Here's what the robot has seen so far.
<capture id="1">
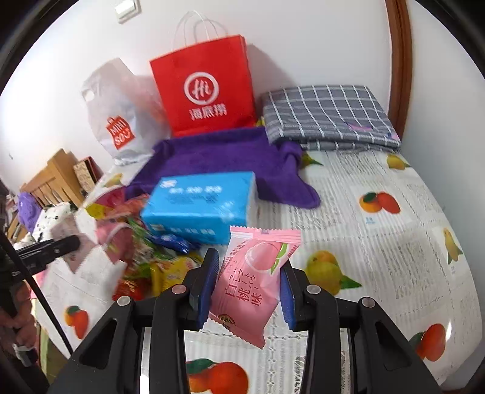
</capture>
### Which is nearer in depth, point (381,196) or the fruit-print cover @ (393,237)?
the fruit-print cover @ (393,237)

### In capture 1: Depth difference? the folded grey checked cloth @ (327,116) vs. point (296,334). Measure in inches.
about 9.2 inches

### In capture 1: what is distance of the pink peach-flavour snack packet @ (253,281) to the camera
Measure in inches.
about 3.8 inches

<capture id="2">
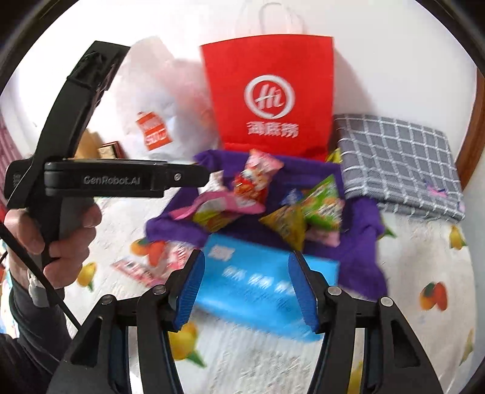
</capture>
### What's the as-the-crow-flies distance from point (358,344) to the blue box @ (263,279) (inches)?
about 6.2 inches

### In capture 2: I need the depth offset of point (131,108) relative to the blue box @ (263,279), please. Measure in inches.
about 5.6 inches

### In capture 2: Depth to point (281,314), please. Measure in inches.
about 6.1 inches

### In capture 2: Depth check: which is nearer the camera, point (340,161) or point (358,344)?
point (358,344)

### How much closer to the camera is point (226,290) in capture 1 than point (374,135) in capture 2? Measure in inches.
9.0 inches

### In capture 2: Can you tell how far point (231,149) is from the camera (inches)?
about 15.7 inches

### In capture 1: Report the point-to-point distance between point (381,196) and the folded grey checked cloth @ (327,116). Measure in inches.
about 9.4 inches

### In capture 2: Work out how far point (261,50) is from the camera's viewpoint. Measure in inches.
about 8.8 inches

